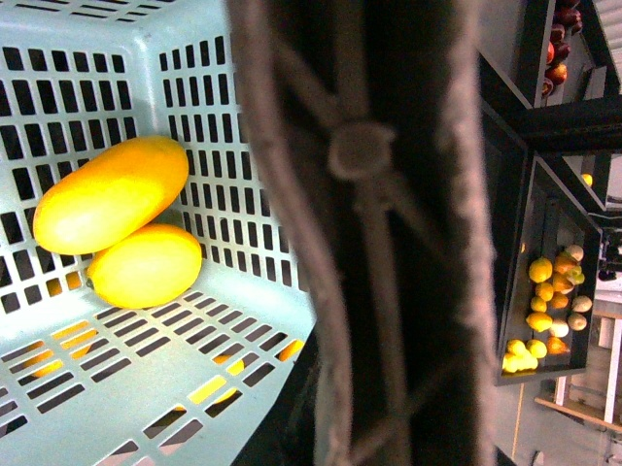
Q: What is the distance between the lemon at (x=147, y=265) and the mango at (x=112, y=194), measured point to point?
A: Approximately 6.0 centimetres.
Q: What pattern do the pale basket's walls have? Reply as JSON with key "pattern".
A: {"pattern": "rows of rectangular slots"}
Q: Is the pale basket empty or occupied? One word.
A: Occupied
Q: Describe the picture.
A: A dark gripper reaches over a pale slatted basket holding two yellow-orange fruits, with dark bins of colourful produce to the right.
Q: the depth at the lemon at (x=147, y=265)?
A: Approximately 28.2 centimetres.
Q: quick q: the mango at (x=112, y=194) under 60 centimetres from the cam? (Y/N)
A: Y.
